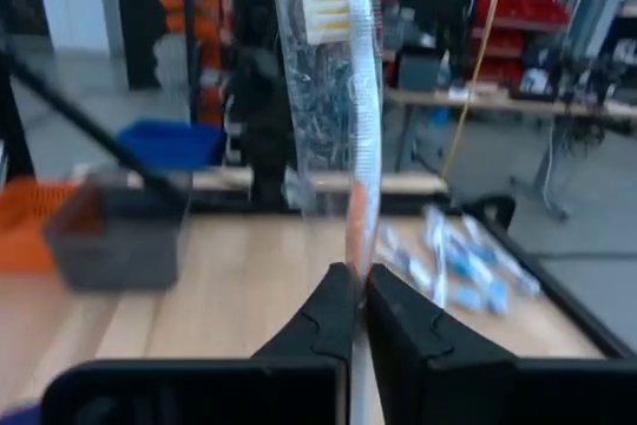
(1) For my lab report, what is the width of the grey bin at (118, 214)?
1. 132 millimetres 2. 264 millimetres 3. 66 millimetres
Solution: 1. 132 millimetres
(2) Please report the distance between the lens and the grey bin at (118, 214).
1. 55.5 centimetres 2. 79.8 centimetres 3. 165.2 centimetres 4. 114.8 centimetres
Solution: 1. 55.5 centimetres
